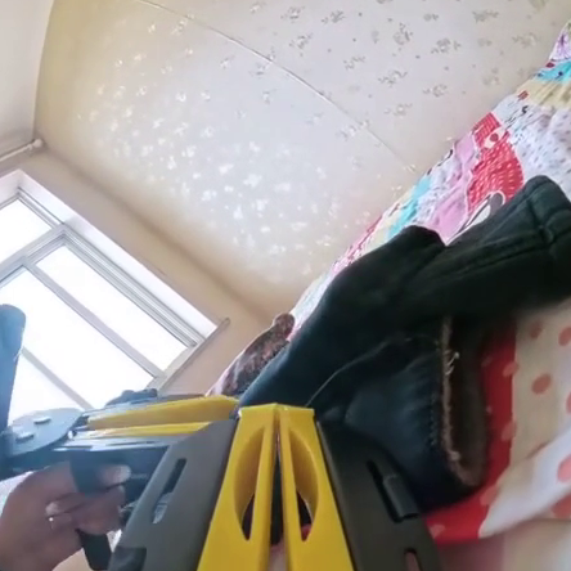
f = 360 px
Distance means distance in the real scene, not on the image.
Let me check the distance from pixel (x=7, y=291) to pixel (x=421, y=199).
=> About 2.69 meters
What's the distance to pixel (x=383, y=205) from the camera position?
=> About 2.03 meters
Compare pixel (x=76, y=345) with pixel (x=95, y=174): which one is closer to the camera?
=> Pixel (x=76, y=345)
